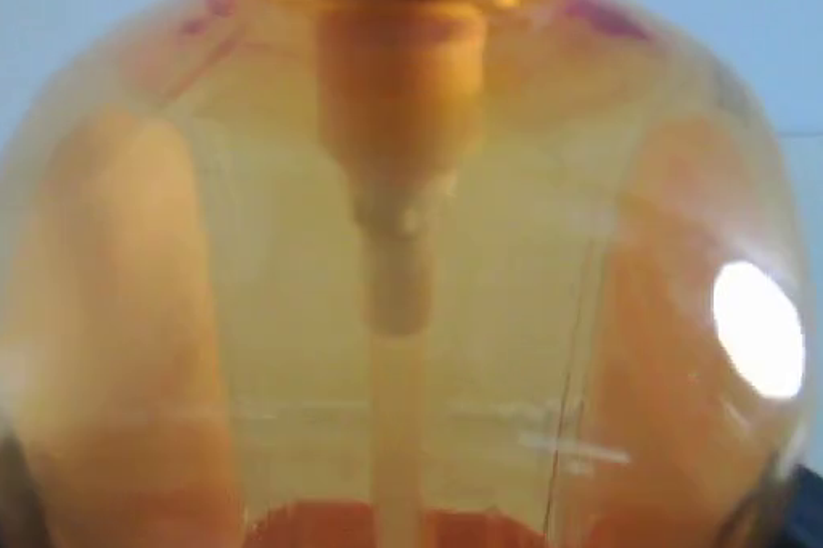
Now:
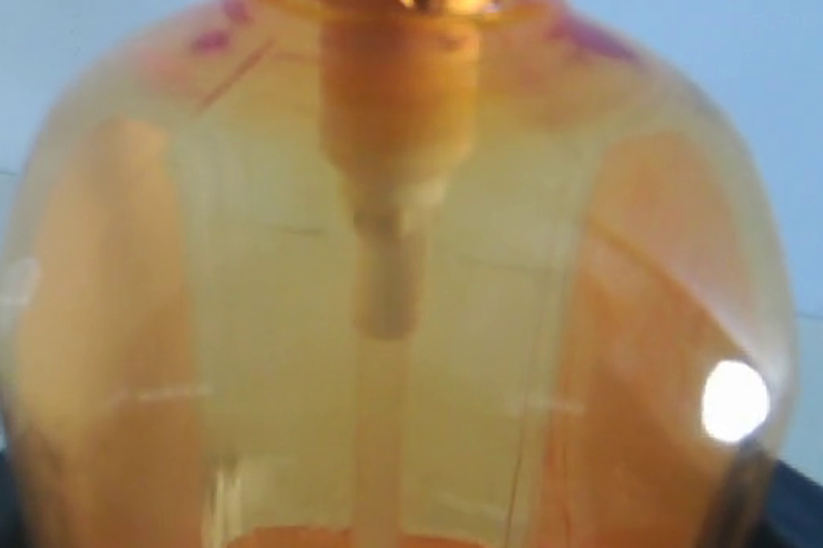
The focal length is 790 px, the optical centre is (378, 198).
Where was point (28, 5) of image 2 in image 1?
out of view
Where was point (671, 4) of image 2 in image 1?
out of view
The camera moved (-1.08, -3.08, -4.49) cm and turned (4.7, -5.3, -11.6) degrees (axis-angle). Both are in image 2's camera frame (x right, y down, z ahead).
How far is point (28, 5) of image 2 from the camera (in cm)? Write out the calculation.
Same point in image 1: out of view, so can't triangulate
Depth ≈ 55.4 cm
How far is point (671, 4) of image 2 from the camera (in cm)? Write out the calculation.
Same point in image 1: out of view, so can't triangulate
Depth ≈ 47.3 cm
